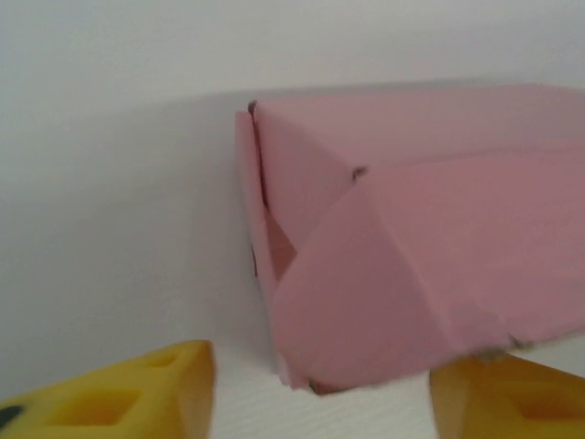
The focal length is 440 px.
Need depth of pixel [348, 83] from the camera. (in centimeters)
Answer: Around 23.0 centimeters
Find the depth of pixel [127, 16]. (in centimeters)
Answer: Around 21.2 centimeters
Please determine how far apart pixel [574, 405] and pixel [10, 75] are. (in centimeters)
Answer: Around 22.7 centimeters
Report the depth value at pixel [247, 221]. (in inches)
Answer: Around 7.7 inches
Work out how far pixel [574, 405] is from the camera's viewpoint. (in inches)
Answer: Around 2.6 inches
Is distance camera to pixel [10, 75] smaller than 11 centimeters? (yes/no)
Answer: No
